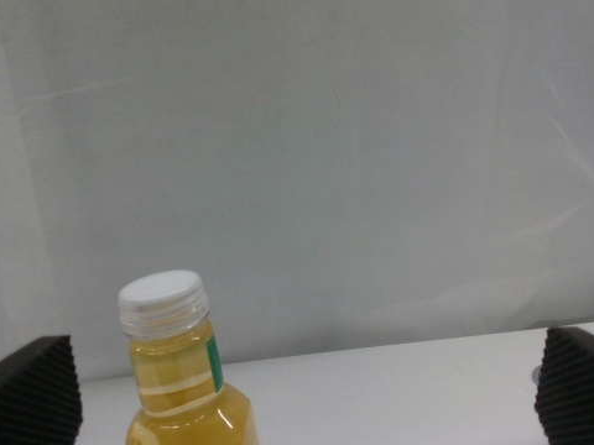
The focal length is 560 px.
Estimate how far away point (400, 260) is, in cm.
58.6
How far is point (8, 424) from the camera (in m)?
0.093
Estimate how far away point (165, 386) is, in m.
0.244
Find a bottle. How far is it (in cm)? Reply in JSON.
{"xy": [196, 412], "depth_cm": 24.8}
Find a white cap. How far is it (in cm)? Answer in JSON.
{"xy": [162, 302], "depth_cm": 23.9}
